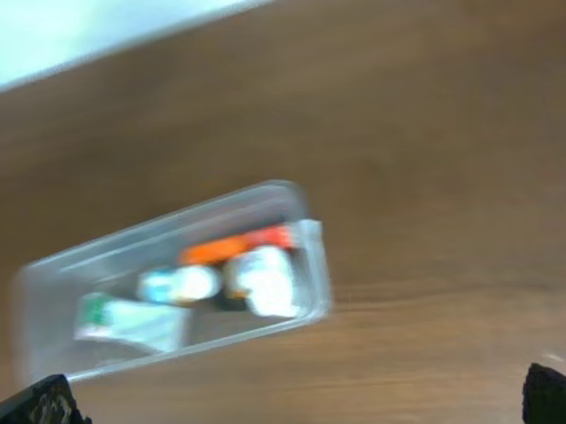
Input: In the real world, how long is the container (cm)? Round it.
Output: around 34 cm
